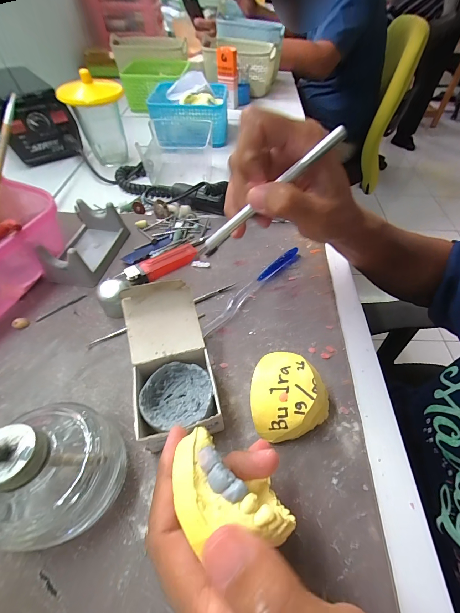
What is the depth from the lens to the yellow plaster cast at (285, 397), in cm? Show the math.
Edge pixels: (280, 351), (280, 443)
True size across the line of sight ≈ 7.0 cm
Size in the image = 443 - 351 = 92 px
Focal length ≈ 280 px
Depth = focal length × true size / size in the image = 280 × 7.0 / 92 = 21.3 cm
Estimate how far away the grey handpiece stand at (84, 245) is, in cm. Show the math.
Edge pixels: (112, 204), (48, 280)
True size across the line of sight ≈ 10.9 cm
Size in the image = √((112 - 48)² + (280 - 204)²) = 99 px
Depth = focal length × true size / size in the image = 280 × 10.9 / 99 = 30.8 cm
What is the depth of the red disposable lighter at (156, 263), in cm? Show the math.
Edge pixels: (126, 280), (197, 250)
True size across the line of sight ≈ 8.5 cm
Size in the image = √((197 - 126)² + (280 - 250)²) = 77 px
Depth = focal length × true size / size in the image = 280 × 8.5 / 77 = 30.9 cm
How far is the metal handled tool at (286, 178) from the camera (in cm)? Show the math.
Edge pixels: (201, 254), (345, 129)
True size across the line of sight ≈ 13.2 cm
Size in the image = √((345 - 201)² + (254 - 129)²) = 191 px
Depth = focal length × true size / size in the image = 280 × 13.2 / 191 = 19.4 cm
